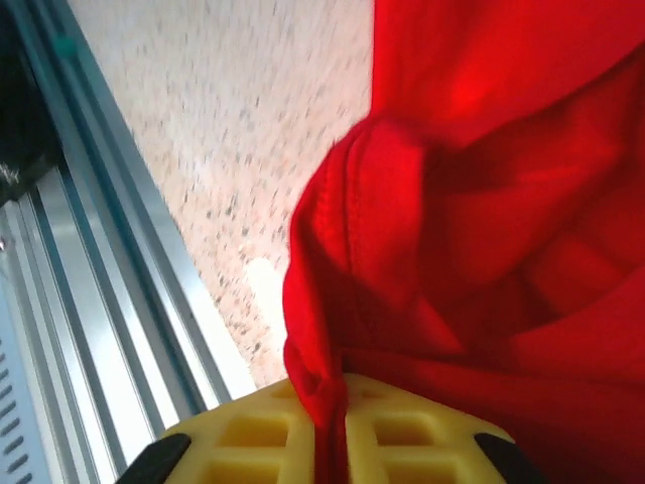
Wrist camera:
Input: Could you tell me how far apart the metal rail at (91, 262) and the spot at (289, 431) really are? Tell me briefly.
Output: ~22.6 cm
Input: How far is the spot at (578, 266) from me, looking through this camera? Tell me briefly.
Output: Roughly 13.7 cm from the viewpoint.
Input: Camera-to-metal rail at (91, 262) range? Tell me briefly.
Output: About 24.3 cm from the camera.
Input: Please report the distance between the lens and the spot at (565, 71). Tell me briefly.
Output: 14.2 cm or so.
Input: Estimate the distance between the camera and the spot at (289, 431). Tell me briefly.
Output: 6.6 cm.
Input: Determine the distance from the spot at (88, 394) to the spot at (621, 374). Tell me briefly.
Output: Close to 24.6 cm.
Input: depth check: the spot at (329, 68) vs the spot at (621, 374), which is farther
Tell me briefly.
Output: The farther one is the spot at (329, 68).
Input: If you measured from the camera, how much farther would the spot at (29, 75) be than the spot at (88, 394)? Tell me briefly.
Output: 8.8 cm behind.
